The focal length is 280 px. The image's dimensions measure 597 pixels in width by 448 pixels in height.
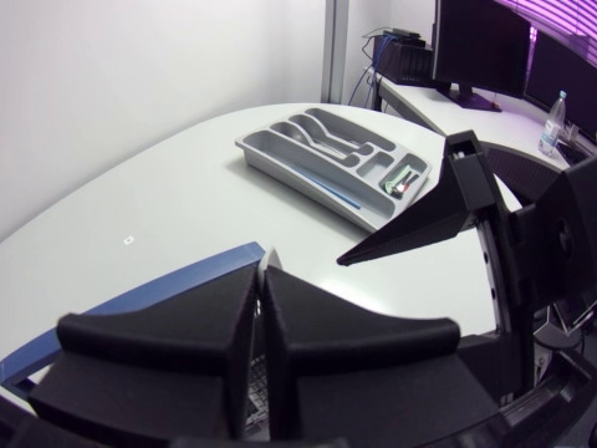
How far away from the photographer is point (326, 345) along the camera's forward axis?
4.0cm

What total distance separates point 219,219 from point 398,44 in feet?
3.691

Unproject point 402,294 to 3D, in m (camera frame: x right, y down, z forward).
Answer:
(0.156, 0.105, 0.393)

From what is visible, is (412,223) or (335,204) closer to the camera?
(412,223)

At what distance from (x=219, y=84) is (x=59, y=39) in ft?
1.670

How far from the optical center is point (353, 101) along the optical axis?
4.634 feet

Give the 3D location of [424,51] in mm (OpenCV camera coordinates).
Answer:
(617, -769, 1035)

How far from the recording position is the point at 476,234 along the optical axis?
1.596 ft

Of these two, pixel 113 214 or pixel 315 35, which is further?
pixel 315 35

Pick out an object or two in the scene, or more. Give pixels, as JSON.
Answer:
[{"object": "grey drawer organizer", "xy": [336, 152]}]

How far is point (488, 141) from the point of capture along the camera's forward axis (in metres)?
0.814

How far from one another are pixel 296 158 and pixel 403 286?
1.124 feet

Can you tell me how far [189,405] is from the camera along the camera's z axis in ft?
0.101

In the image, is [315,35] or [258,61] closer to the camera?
[258,61]

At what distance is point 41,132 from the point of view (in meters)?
0.391

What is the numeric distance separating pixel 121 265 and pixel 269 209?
27.6 cm

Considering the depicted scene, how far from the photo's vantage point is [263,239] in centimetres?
45.3

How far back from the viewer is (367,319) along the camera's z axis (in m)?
0.052
